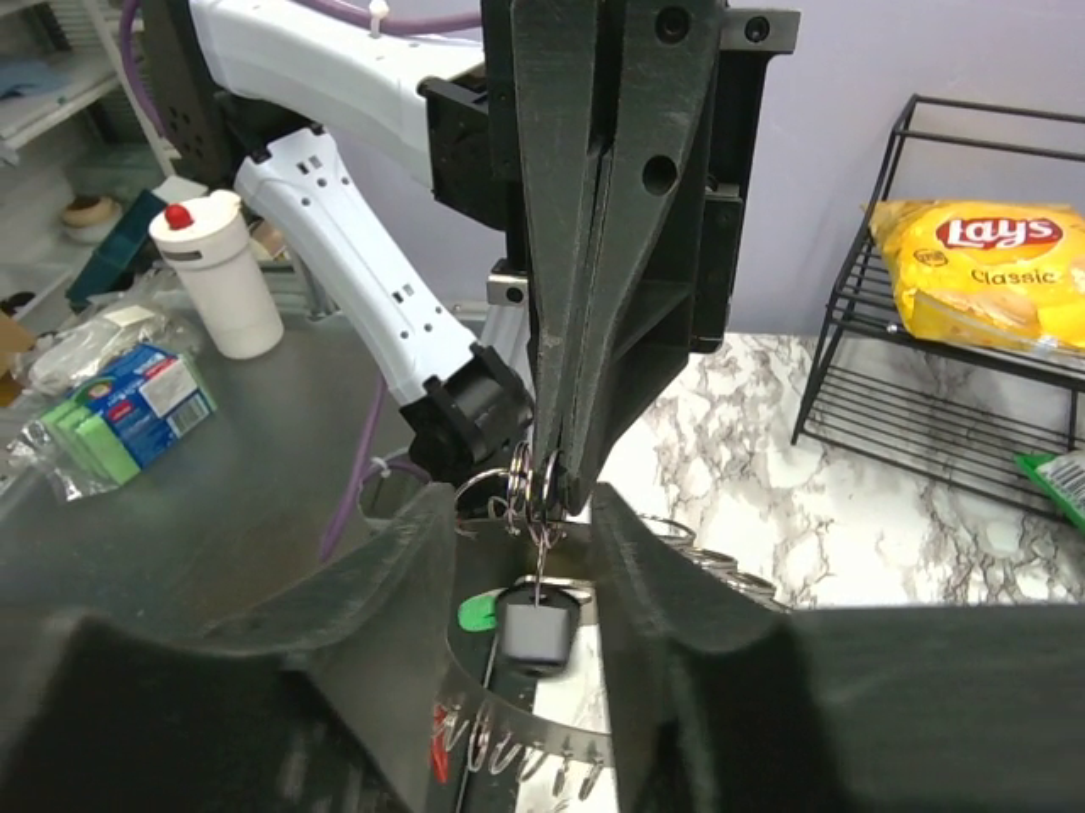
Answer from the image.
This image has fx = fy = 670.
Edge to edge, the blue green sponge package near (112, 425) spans 9.1 cm.
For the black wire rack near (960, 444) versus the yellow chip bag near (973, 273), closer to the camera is the yellow chip bag.
